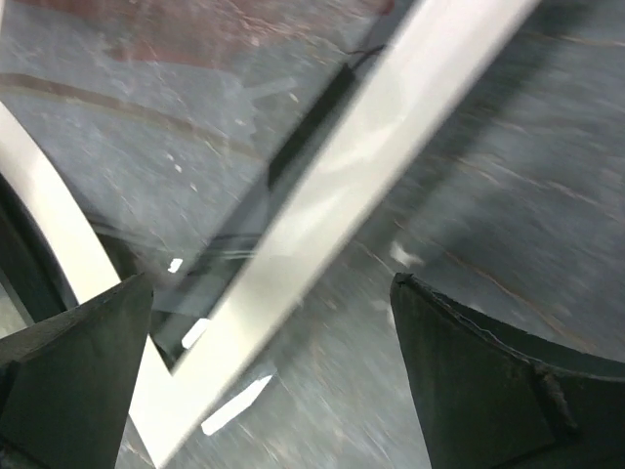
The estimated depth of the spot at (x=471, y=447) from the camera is nine centimetres.
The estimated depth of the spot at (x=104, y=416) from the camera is ten centimetres.
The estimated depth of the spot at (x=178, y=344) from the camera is nineteen centimetres.
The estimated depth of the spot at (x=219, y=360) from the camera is seventeen centimetres.
